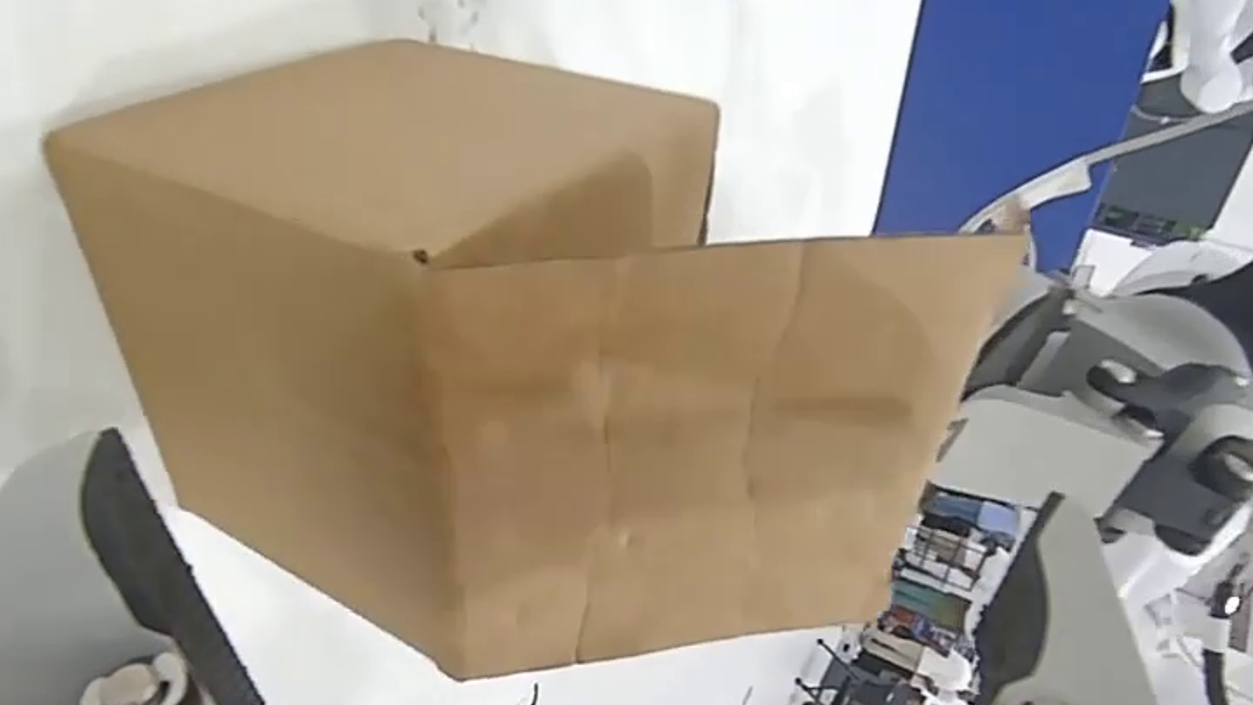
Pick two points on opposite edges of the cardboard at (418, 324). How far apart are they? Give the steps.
Real size ≈ 15.1 cm
Edges: (54, 179), (909, 519)
Size in the image = √((909 - 54)² + (519 - 179)²) = 920 px
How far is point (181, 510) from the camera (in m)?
0.178
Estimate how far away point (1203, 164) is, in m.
4.116
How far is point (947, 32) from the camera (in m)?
0.993
